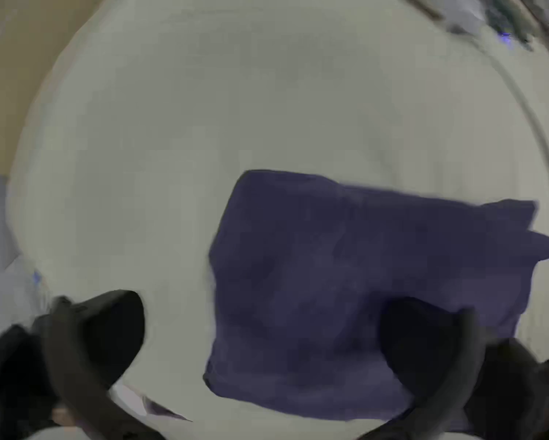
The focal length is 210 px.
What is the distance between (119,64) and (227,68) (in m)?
0.24

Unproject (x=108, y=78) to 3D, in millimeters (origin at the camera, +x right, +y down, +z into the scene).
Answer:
(-296, -244, 228)

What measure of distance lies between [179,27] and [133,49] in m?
0.10

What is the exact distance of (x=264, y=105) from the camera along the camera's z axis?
0.617 feet

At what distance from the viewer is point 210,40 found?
0.20 meters

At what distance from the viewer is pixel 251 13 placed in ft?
0.63

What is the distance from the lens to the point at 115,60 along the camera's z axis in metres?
0.23

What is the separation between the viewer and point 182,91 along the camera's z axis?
0.662 feet

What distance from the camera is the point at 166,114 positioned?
0.673ft

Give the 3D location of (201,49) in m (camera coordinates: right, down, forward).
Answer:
(-0.094, -0.221, 0.199)

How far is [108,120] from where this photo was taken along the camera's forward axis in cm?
22.3

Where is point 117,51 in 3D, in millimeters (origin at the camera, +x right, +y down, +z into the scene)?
(-299, -313, 227)

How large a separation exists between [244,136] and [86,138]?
29.2 centimetres

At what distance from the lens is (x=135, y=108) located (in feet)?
0.70

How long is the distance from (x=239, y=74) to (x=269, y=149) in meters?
0.10

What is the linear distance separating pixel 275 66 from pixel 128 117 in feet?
0.69

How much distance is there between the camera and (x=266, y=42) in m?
0.20

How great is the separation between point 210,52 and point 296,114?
0.497 feet
